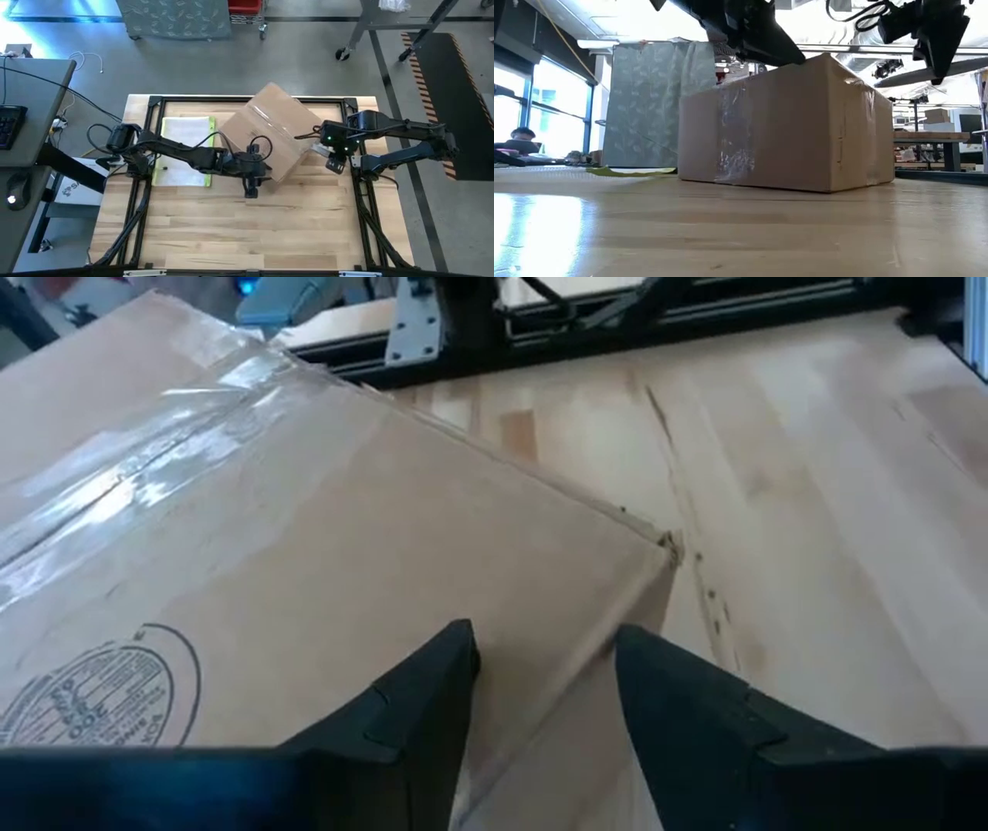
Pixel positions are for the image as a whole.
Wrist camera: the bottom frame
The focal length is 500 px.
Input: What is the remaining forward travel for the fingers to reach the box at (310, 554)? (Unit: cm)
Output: ~3.3 centimetres
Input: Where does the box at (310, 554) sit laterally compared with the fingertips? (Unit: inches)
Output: left by 2.4 inches
